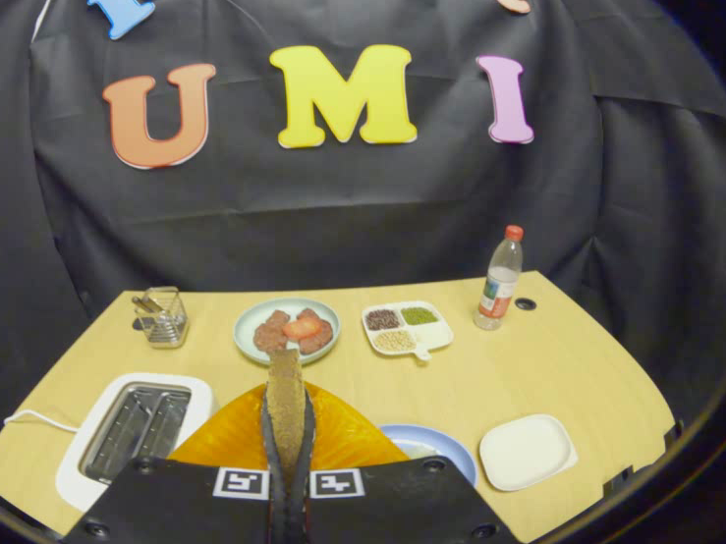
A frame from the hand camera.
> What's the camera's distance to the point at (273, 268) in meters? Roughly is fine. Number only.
0.83
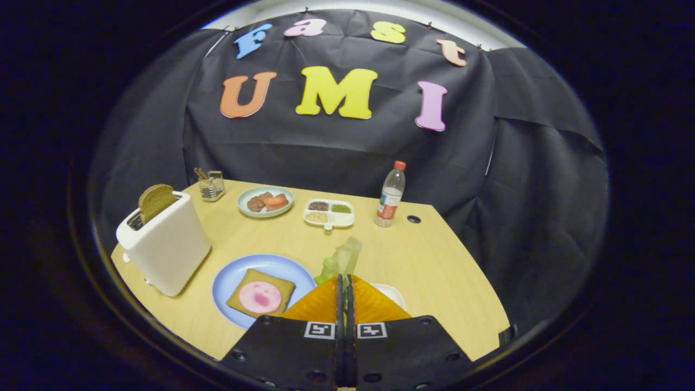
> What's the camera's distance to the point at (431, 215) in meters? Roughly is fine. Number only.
0.69
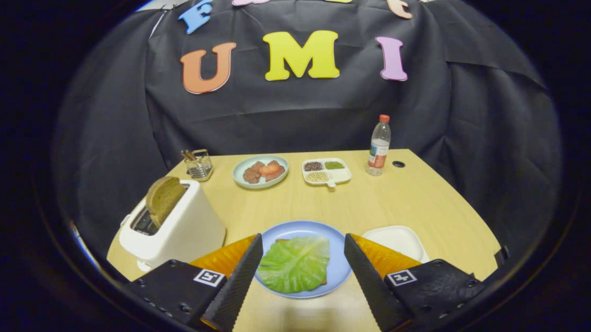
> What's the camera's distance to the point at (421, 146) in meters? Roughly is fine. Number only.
0.83
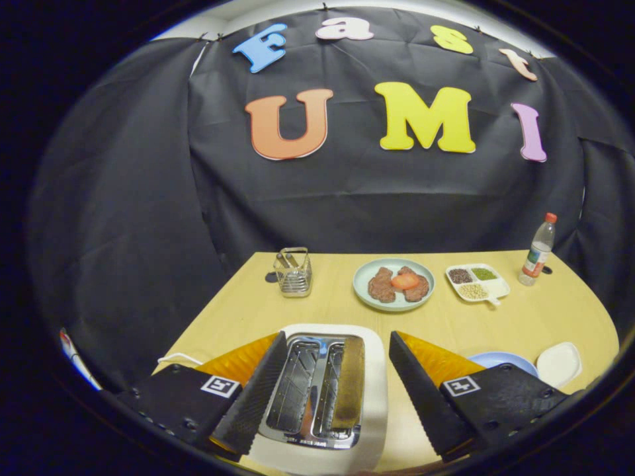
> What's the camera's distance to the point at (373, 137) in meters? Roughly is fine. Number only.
0.62
